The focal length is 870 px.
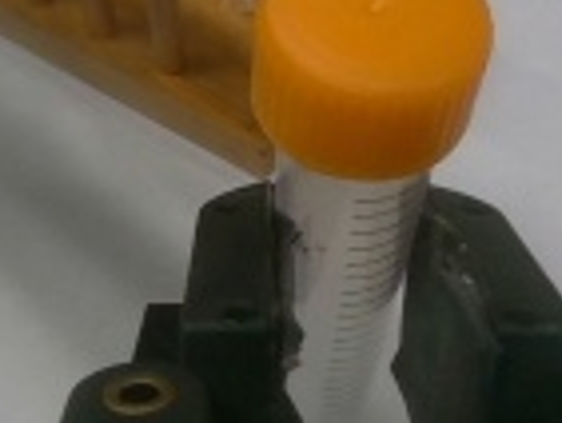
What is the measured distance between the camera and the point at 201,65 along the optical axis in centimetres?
27.8

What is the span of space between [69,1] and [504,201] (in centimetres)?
16.0

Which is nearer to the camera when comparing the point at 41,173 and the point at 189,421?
the point at 189,421

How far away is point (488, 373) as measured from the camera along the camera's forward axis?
0.077 m

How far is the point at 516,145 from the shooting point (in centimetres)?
27.8

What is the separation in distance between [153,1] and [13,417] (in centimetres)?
12.3

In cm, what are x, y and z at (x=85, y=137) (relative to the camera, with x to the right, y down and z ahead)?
(-6.3, -2.4, 27.9)

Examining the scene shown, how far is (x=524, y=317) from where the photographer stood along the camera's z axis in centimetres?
7.8

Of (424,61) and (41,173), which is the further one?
(41,173)

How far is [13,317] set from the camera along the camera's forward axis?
0.778 feet

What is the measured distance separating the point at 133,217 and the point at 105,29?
0.067 metres

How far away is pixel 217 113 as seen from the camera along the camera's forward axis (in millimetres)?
265

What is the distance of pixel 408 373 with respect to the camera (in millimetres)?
100

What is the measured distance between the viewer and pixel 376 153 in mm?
65

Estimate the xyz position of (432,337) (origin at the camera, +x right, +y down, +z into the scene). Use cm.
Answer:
(1.6, 1.3, 9.2)

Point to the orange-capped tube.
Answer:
(364, 173)

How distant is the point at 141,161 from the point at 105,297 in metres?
0.051
